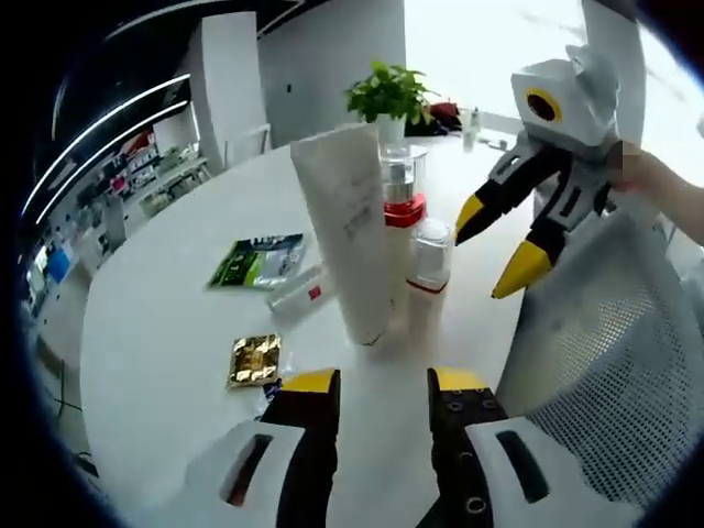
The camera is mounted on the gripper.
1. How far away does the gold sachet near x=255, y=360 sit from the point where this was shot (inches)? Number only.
8.1
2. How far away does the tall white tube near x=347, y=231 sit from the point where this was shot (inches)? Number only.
4.5
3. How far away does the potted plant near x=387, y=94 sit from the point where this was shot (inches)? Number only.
27.9
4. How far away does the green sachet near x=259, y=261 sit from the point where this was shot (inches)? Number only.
12.7
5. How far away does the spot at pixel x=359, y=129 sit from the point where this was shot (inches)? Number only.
4.0
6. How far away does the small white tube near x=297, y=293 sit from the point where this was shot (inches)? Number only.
9.6
